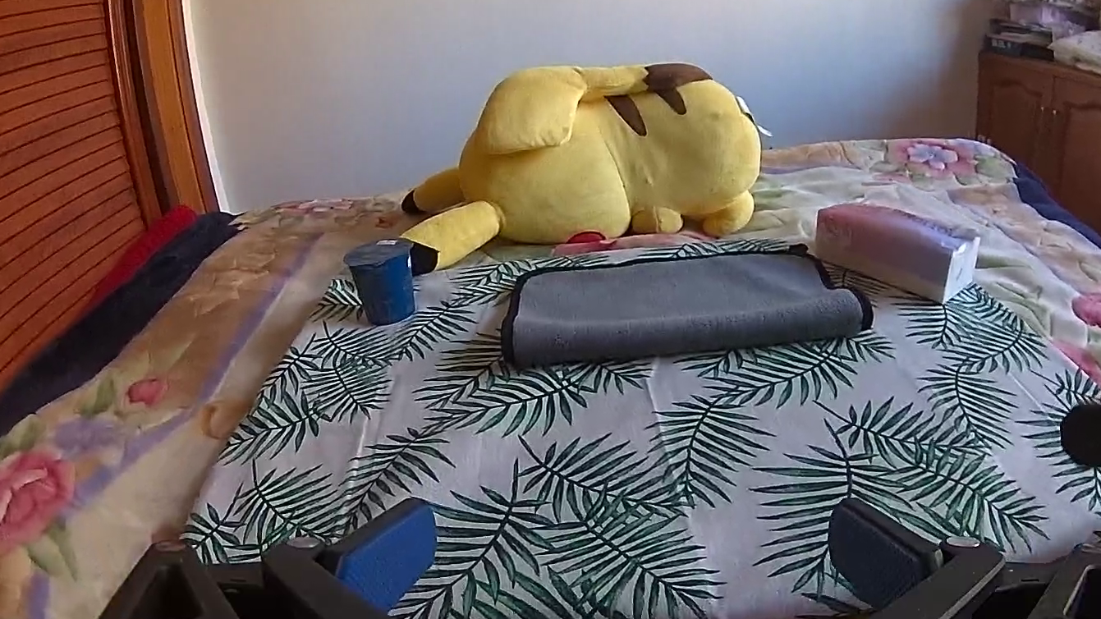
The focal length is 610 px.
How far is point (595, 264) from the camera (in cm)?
63.3
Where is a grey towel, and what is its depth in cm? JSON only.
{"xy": [628, 310], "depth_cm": 51.4}
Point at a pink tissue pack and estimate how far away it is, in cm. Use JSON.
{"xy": [928, 259], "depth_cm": 52.0}
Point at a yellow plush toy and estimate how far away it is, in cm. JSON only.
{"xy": [569, 151], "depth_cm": 69.3}
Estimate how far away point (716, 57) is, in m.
1.602
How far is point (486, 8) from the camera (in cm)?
146.2
